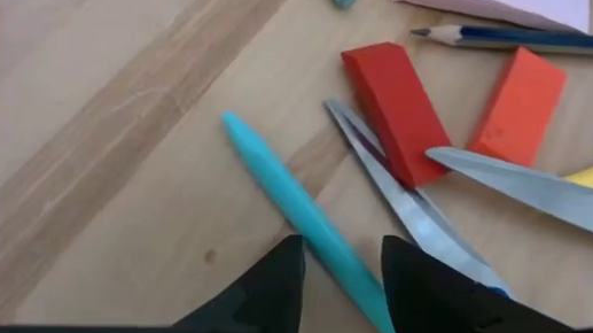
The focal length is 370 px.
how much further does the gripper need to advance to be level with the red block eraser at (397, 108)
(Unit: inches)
0.8 inches

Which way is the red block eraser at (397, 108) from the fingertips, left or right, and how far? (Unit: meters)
0.018 meters right

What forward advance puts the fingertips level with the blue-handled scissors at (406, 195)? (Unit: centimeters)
1.1 centimeters

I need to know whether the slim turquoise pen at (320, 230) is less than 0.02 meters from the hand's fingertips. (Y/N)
Y

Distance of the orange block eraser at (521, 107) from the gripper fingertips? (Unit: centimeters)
8.0 centimeters

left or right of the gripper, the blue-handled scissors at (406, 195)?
right

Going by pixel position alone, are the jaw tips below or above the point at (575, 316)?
above

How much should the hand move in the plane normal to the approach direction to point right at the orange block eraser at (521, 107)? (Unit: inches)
2.5 inches right; 1.4 inches up

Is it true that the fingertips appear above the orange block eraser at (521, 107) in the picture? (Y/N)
N

